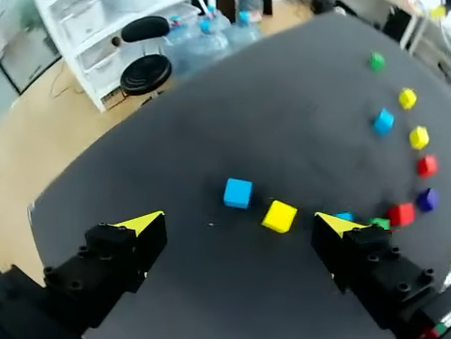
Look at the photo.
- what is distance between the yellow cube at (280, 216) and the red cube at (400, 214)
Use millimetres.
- approx 189 mm
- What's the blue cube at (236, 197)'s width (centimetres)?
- The blue cube at (236, 197): about 3.2 cm.
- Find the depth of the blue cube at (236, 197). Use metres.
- Maybe 0.239 m.
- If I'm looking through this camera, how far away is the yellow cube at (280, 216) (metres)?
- Estimated at 0.227 m.
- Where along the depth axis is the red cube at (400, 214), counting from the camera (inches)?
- 8.4 in from the camera.
